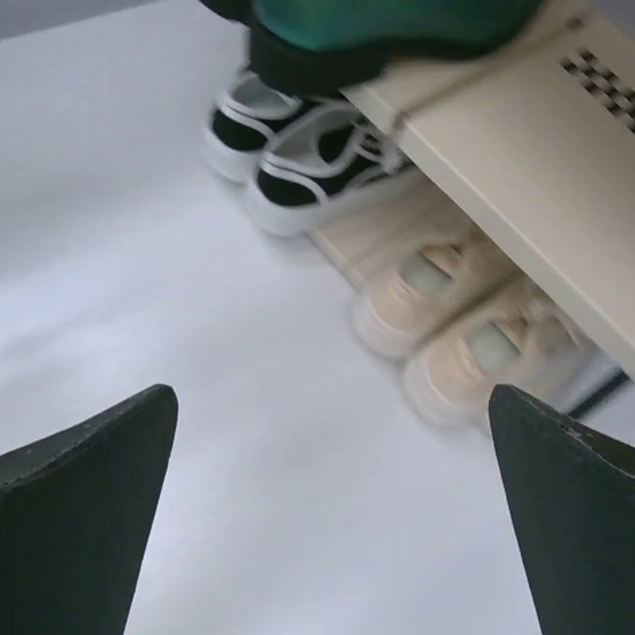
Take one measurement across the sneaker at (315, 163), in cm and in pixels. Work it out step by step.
True span ≈ 10.3 cm
Edge pixels: (291, 127), (348, 213)
Apparent span = √((348 - 291)² + (213 - 127)²) = 103 px
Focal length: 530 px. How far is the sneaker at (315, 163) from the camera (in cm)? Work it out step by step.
Distance from the camera = focal length · true span / apparent span = 530 · 10.3 / 103 = 53.0 cm
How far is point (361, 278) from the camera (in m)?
0.545
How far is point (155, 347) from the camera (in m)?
0.507
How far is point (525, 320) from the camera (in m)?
0.454
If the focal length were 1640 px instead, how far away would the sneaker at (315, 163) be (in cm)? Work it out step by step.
Distance from the camera = focal length · true span / apparent span = 1640 · 10.3 / 103 = 164.0 cm
